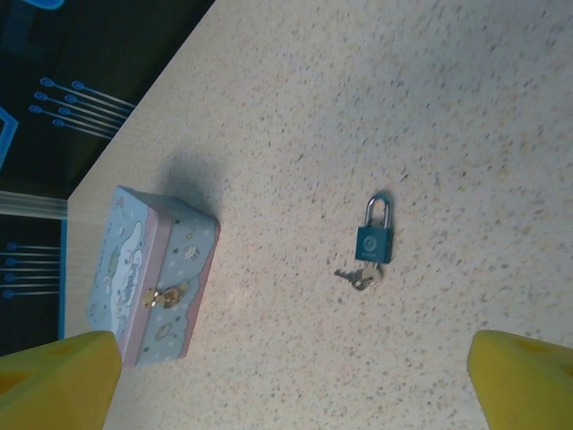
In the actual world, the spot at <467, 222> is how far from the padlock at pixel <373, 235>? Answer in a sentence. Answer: I get 0.059 m.
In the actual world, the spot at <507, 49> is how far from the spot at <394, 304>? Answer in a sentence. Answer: I get 0.170 m.
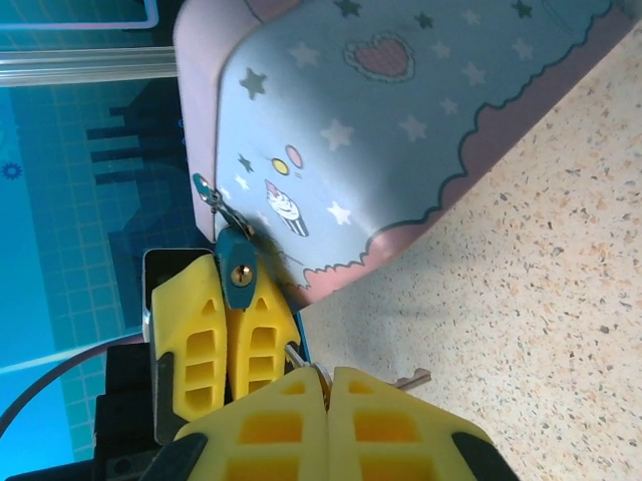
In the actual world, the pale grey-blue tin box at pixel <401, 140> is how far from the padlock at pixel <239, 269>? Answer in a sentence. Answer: I get 0.083 m.
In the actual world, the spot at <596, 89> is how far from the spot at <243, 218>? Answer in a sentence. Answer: I get 0.139 m.
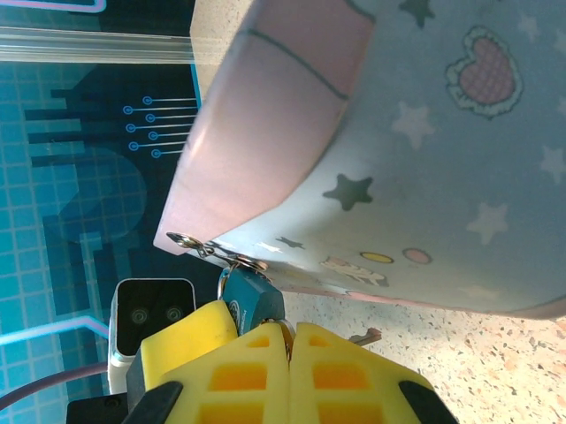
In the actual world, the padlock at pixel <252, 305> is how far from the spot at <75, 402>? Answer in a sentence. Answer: I get 0.104 m.
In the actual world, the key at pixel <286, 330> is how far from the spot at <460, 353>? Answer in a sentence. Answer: I get 0.129 m.
